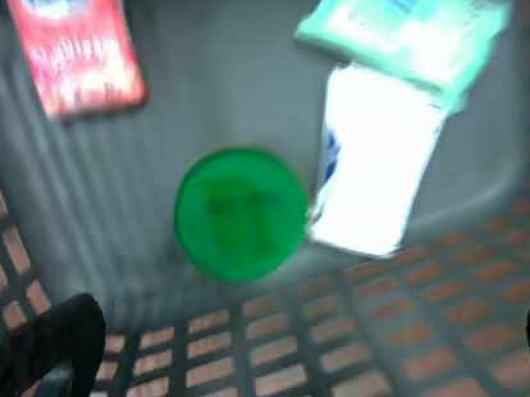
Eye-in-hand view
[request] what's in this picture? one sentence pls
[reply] A blurry top-down view of a dark grey basket with mesh sides, holding a red packet, a round green item, a white pack and a pale green pouch.
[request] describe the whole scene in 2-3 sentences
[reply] The camera looks down into a dark basket with a ribbed floor and a lattice side wall. A few small packaged items and one round green object are spread out on the floor, with two of the packs touching or overlapping at the upper right. The image is blurry, and a black gripper finger shows at the lower left.
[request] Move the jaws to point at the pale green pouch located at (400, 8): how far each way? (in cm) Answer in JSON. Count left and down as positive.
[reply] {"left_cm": -5.6, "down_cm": -4.6}
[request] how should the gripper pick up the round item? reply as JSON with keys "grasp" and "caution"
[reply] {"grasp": "close the fingers on opposite sides of its round rim", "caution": "the white pack sits right beside it, so put the fingers where they clear the pack"}
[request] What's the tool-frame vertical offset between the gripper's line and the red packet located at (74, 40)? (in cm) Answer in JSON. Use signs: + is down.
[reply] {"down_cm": -3.6}
